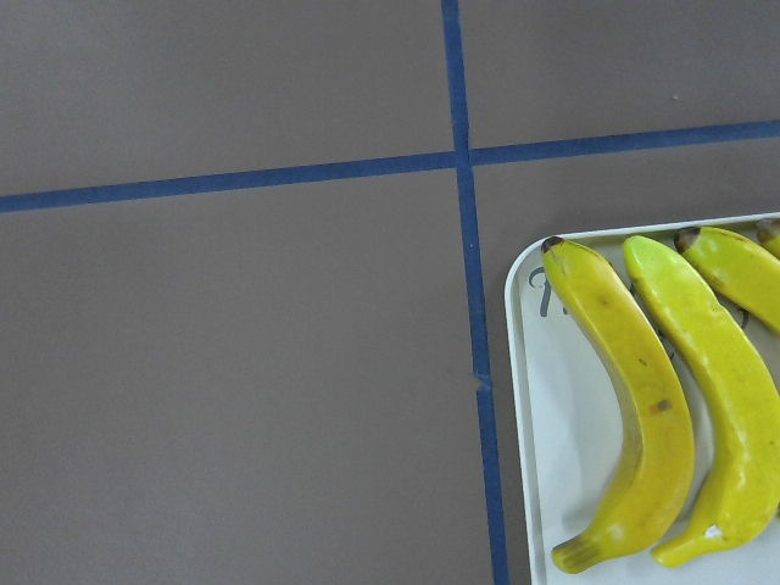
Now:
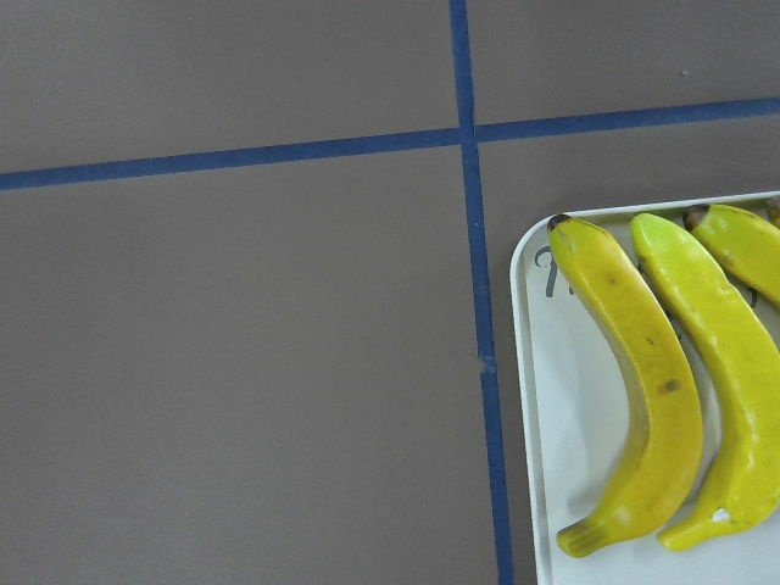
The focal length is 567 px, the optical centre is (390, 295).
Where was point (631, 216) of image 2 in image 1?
[624, 238]
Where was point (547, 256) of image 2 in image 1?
[541, 277]
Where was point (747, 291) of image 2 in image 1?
[738, 312]
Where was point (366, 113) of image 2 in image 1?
[363, 137]
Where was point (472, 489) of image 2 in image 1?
[468, 506]
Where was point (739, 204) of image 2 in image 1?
[729, 226]
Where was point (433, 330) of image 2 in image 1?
[429, 350]
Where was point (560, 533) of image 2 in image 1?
[554, 549]
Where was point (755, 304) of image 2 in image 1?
[745, 324]
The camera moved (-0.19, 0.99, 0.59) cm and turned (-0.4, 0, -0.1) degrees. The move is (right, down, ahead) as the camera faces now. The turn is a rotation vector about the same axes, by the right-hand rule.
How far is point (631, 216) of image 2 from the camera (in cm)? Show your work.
Match in image 1: (624, 238)
Lens distortion: small
Without the rotation = (624, 238) rotated by (0.4, 0, 0.1) degrees = (624, 234)
Disparity in y = 234 - 216 = 18 px
Pixels from centre = 234 - 295 = -61 px
Depth = (focal length * move down - pixels from centre * move ahead) / disparity = (567 * 0.99 - (-61) * 0.59) / 18 = (561.33 - (-35.99)) / 18 = 597.32 / 18 = 33.2 cm
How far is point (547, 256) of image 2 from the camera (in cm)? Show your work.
Match in image 1: (541, 277)
Lens distortion: small
Without the rotation = (541, 277) rotated by (0.4, 0, 0.1) degrees = (541, 273)
Disparity in y = 273 - 256 = 17 px
Pixels from centre = 273 - 295 = -22 px
Depth = (focal length * move down - pixels from centre * move ahead) / disparity = (567 * 0.99 - (-22) * 0.59) / 17 = (561.33 - (-12.98)) / 17 = 574.31 / 17 = 33.8 cm
